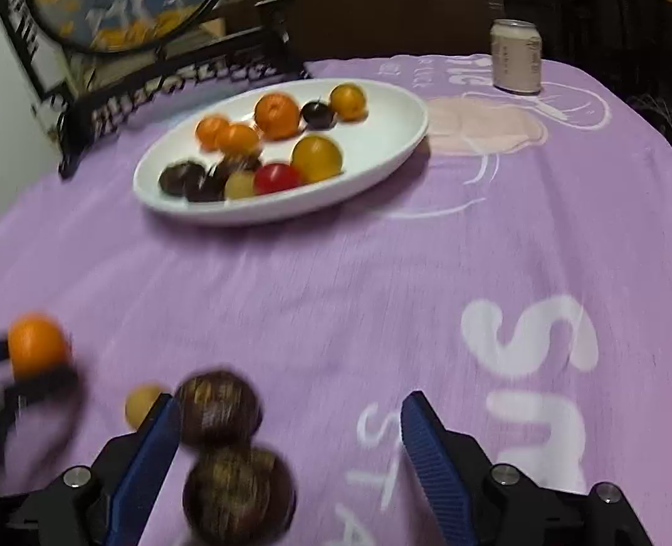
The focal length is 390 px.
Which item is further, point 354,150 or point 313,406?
point 354,150

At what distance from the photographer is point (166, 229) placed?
0.280 metres

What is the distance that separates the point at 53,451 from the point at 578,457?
0.829ft

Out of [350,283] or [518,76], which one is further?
[518,76]

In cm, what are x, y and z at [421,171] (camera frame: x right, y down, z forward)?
(6.6, -7.8, 28.5)

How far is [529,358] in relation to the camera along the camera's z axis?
15.8 centimetres

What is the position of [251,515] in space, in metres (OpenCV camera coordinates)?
(-0.027, 0.081, 0.109)

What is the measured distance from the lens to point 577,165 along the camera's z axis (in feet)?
0.871

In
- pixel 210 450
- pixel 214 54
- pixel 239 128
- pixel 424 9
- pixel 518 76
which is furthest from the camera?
pixel 424 9

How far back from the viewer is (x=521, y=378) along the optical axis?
0.498 feet

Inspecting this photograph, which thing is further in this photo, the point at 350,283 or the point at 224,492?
the point at 350,283

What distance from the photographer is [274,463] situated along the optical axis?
0.127 metres

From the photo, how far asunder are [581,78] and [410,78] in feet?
0.866

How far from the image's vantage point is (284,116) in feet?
1.089

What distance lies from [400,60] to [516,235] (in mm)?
456

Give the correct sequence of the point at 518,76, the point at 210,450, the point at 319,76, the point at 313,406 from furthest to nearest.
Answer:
the point at 319,76
the point at 518,76
the point at 313,406
the point at 210,450

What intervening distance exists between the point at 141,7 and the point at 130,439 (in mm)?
559

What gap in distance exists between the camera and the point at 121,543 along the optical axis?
2.21 inches

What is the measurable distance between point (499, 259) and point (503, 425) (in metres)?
0.099

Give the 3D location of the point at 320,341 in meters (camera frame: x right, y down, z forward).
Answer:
(-0.008, 0.033, 0.186)

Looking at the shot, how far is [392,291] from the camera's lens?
0.662 ft

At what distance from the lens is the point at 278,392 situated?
0.550 feet

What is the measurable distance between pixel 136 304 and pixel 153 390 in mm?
90
